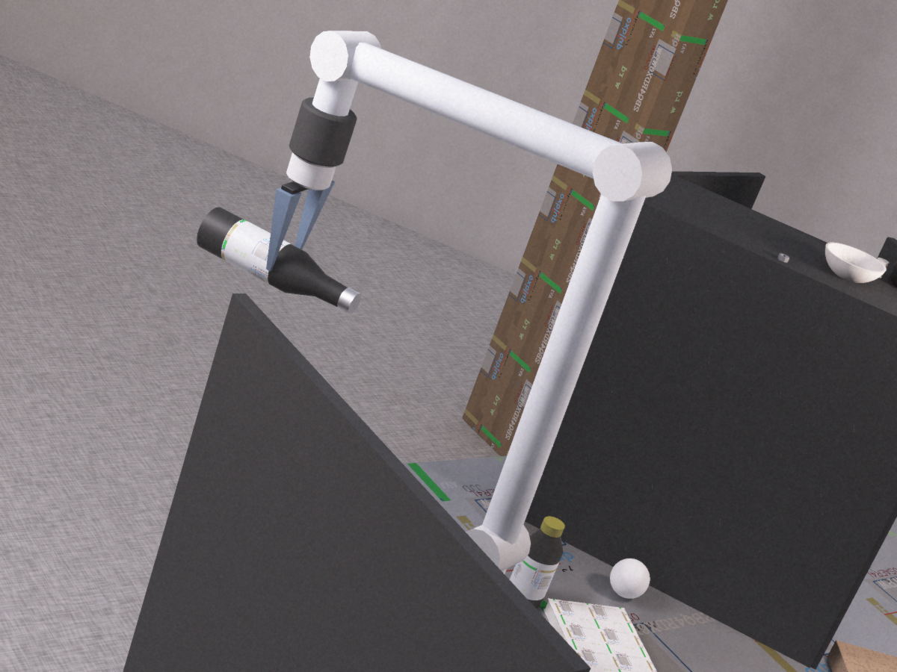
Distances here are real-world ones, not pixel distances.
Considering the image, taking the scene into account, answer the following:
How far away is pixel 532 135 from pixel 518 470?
0.392 metres

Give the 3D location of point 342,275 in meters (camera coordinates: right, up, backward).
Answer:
(-0.335, 0.193, -4.747)

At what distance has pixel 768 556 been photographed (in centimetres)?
212.1

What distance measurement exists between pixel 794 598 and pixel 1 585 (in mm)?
1558

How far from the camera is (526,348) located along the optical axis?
3915mm

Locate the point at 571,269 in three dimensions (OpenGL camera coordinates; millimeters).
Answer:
(310, 167, -3779)

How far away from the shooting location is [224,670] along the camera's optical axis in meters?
1.974

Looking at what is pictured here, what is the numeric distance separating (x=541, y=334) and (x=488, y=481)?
156.6 cm

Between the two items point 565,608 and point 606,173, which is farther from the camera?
point 565,608

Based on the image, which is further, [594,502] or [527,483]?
[594,502]

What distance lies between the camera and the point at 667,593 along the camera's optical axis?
219.8cm

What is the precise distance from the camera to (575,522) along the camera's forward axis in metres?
2.223

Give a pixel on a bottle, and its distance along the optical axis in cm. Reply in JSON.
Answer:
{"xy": [286, 267], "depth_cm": 193.0}

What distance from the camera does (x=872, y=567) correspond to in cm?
248.5

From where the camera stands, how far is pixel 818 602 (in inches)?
83.14

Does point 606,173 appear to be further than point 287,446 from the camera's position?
No

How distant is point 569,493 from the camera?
221.4 cm

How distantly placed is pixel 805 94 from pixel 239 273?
1871 millimetres
